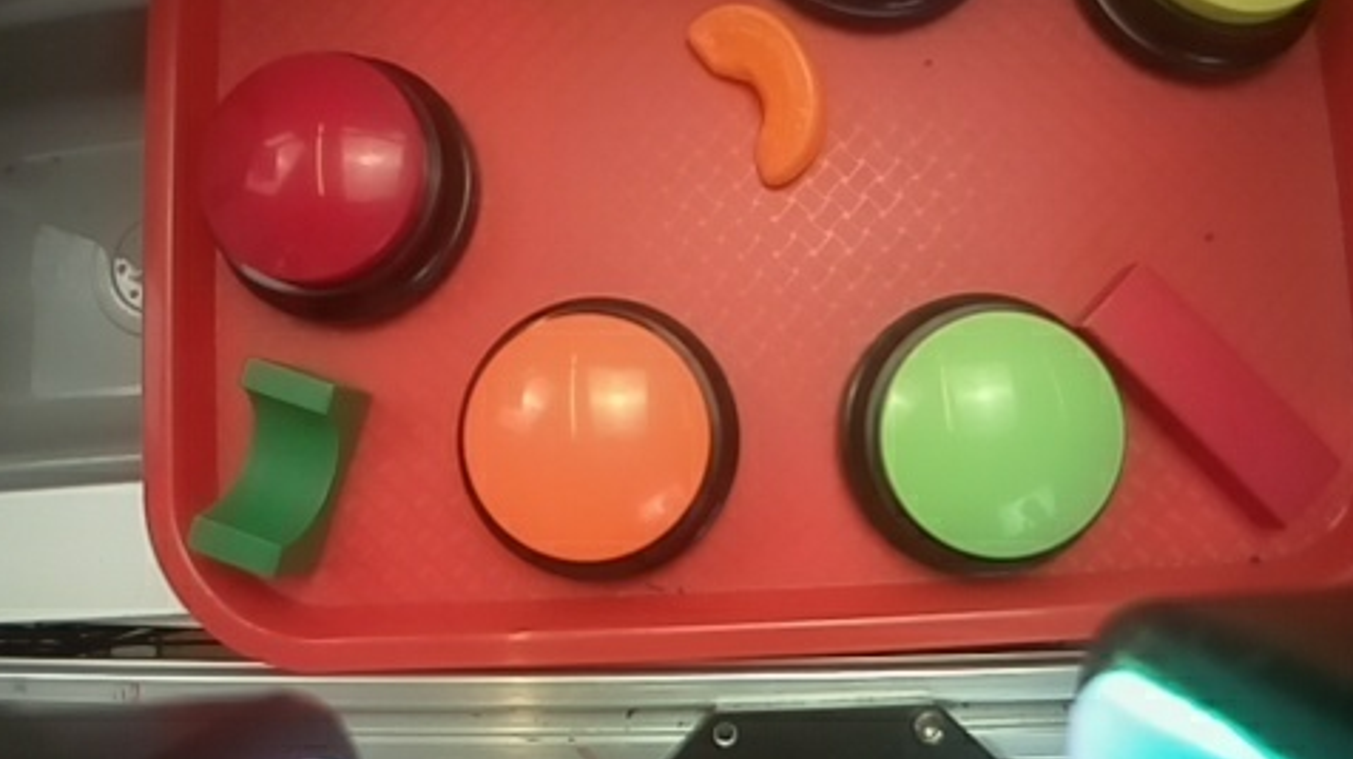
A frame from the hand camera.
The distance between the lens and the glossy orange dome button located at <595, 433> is 265 millimeters.
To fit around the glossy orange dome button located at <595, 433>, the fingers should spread 80 millimeters.
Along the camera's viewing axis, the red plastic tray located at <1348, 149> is 304 millimeters out.
